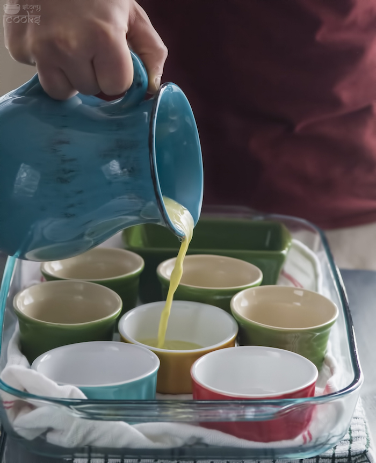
Check the length of the pitcher handle seen at column 113, row 106. Answer: 9.1cm
What's your best estimate of how long the green rectangular baking dish seen at column 211, row 241 is? Answer: 16.8cm
For the log: distance between the green rectangular baking dish seen at column 211, row 241 and the pitcher handle seen at column 113, row 106? Answer: 34.1cm
checking depth order, the pitcher handle seen at column 113, row 106 or the green rectangular baking dish seen at column 211, row 241 nearer the camera? Answer: the pitcher handle
